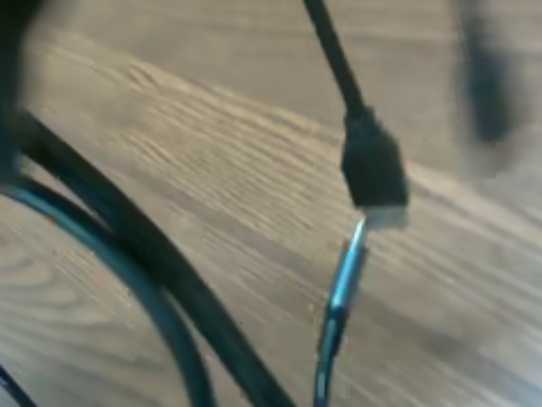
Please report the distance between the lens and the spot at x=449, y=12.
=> 43.9 cm.
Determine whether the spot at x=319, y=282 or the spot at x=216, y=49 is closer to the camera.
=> The spot at x=319, y=282.
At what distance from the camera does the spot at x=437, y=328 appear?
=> 36.9 cm.
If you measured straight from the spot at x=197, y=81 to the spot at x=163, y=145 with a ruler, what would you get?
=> 5.0 cm.
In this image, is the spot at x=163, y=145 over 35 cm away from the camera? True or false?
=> True.
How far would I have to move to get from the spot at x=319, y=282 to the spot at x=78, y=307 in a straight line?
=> 16.0 cm.
